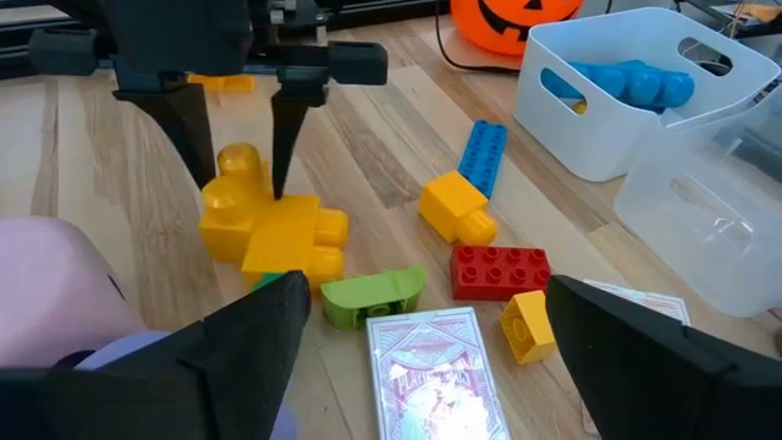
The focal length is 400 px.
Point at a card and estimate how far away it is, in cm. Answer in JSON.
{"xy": [435, 366], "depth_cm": 21.9}
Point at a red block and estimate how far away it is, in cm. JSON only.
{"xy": [501, 269], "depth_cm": 25.8}
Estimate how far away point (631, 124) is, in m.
0.297
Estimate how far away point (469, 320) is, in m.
0.236
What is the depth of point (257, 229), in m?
0.252
